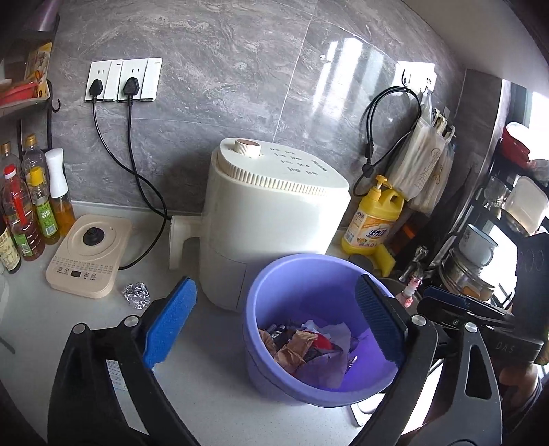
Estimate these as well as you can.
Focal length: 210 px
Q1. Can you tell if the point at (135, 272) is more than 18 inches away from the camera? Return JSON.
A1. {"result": false}

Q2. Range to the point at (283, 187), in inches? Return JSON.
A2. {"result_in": 9.1}

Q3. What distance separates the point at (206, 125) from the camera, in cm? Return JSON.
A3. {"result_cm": 37.8}

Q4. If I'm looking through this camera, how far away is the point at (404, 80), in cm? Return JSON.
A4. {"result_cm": 38.7}

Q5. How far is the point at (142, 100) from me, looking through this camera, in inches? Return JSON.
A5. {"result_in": 11.8}

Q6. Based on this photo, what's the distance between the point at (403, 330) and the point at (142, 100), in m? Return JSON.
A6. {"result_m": 0.471}

